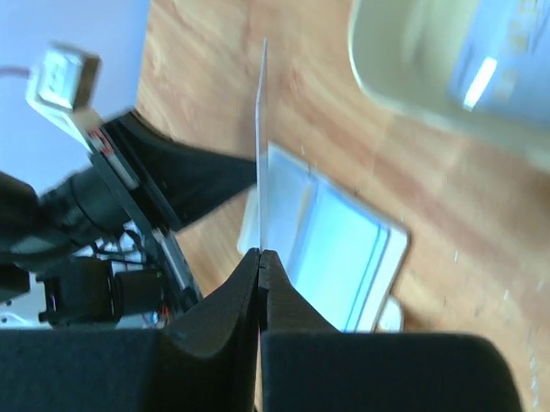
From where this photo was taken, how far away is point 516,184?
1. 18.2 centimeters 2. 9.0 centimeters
1

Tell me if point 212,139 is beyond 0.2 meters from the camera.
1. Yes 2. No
1

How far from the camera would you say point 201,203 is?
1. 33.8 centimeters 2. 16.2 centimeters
1

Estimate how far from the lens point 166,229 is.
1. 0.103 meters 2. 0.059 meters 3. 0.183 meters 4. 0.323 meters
4

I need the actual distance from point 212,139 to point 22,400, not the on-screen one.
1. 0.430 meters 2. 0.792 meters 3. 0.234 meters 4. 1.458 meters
1

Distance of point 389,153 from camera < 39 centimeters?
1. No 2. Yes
2

